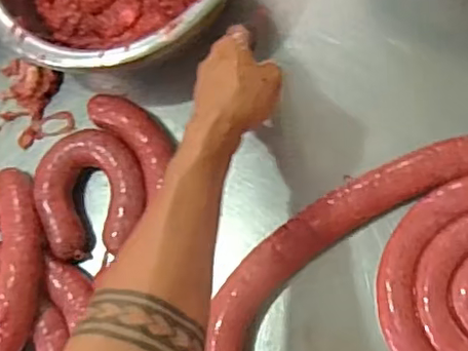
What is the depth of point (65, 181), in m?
0.629
